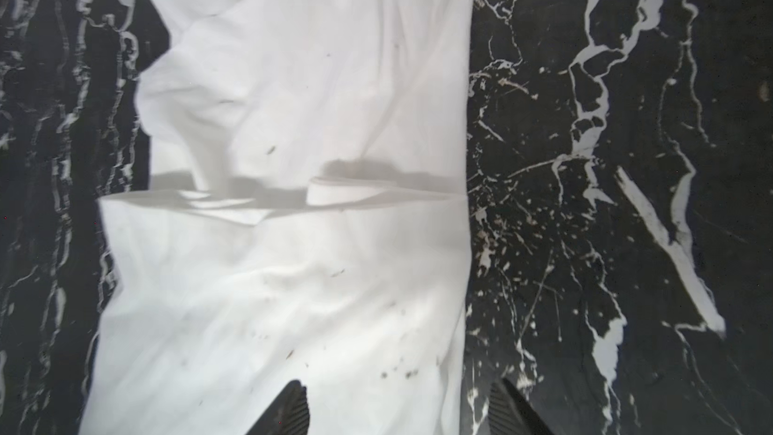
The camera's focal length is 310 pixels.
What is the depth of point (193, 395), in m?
0.179
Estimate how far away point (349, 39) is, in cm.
18.1
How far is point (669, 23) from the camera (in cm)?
15.7
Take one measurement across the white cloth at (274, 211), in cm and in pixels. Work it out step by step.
Actual size ≈ 22.2 cm
Opposite edges: (101, 208), (467, 215)
Apparent size = sqrt((467 - 101)^2 + (215 - 208)^2) = 366 px
